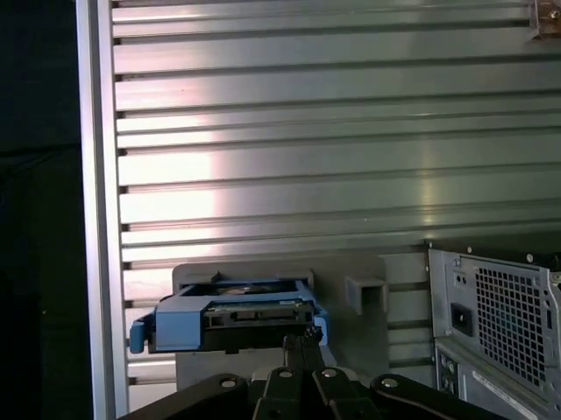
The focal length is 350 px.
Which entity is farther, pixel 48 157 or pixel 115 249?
pixel 48 157

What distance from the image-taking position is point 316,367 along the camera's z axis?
136mm

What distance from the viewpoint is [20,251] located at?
3.826 ft

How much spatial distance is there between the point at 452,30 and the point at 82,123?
1.331ft

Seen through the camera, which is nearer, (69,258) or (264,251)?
(264,251)

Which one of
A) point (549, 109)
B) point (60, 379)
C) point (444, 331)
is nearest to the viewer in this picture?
point (444, 331)

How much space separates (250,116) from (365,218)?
16.1 centimetres

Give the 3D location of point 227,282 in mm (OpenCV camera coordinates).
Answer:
(-50, 65, 335)

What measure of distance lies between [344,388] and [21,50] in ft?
5.192

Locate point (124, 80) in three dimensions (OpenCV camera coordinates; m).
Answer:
(-0.164, -0.143, 0.366)

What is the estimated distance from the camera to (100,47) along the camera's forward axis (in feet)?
1.199

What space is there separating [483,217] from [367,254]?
13.0 centimetres

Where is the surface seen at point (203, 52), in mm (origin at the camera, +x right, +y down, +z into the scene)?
(-80, -173, 366)

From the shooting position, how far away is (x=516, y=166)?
367mm

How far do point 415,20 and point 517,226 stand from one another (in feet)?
0.804

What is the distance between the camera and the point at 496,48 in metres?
0.369

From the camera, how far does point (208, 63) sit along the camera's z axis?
366 millimetres

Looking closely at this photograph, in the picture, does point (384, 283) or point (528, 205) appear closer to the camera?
point (384, 283)

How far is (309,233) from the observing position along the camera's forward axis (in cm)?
36.2

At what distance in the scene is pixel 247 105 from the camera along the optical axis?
365 millimetres

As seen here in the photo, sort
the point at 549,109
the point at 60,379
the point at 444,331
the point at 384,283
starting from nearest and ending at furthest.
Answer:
the point at 384,283 → the point at 444,331 → the point at 549,109 → the point at 60,379

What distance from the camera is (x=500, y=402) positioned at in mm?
248

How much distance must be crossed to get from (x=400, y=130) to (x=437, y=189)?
7.4 centimetres
